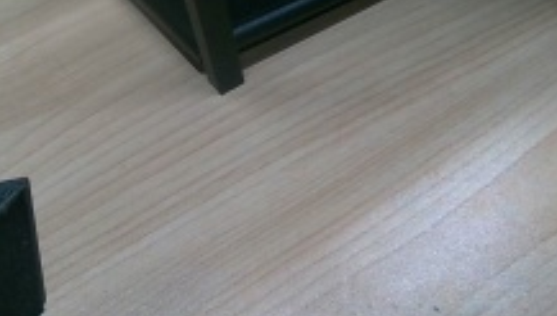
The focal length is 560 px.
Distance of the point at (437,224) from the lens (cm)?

Estimated at 12.2 cm.

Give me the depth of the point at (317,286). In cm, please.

11.4 cm.

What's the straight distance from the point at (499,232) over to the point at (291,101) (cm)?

Around 6.5 cm, point to point.

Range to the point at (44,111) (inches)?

6.6 in, roughly.

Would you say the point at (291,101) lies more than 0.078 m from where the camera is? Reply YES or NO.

YES

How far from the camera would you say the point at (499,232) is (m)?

Around 0.118 m.

